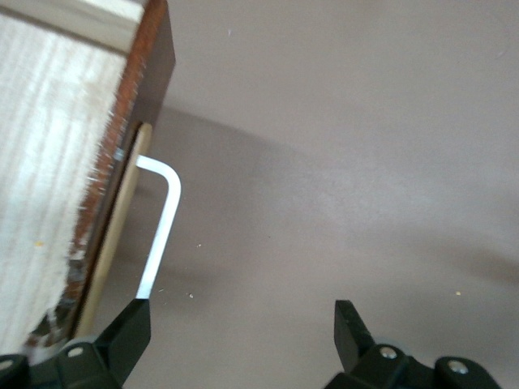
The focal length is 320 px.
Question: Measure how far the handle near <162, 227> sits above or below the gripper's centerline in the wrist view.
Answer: up: 4.1 centimetres

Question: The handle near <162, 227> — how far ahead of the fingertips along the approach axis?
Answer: 3.6 centimetres

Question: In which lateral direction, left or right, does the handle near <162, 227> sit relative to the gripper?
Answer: left

